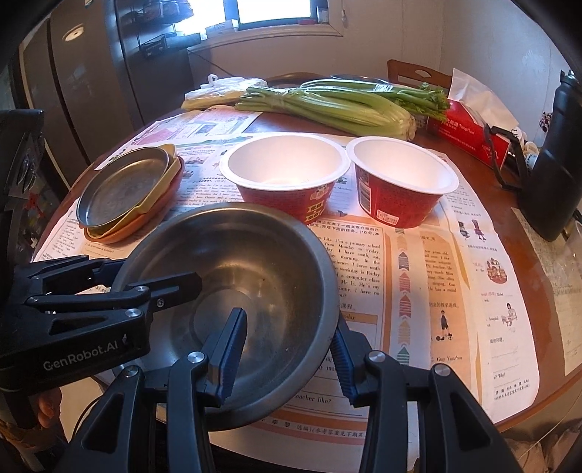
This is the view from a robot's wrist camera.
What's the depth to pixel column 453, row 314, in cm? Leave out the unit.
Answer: 13.2
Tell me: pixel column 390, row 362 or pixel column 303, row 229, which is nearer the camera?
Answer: pixel column 390, row 362
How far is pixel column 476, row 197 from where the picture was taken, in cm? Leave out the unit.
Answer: 22.6
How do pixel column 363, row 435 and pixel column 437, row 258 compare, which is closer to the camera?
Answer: pixel column 363, row 435
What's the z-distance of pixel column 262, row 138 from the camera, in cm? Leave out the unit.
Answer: 21.0
